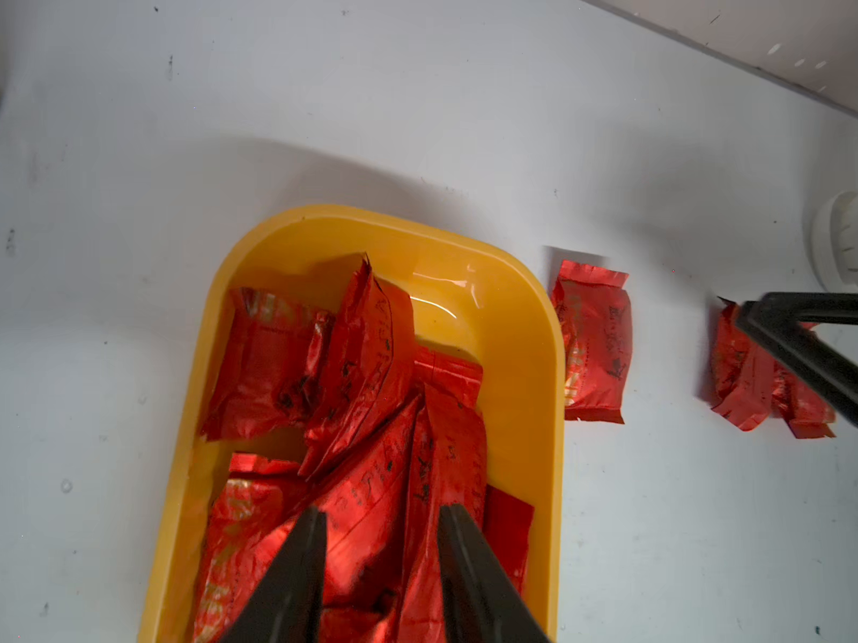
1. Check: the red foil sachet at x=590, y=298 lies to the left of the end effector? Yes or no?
No
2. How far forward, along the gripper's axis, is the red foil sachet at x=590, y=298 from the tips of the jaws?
Approximately 0.168 m
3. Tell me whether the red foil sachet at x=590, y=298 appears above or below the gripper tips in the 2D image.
Above
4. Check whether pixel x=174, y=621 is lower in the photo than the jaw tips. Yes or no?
Yes
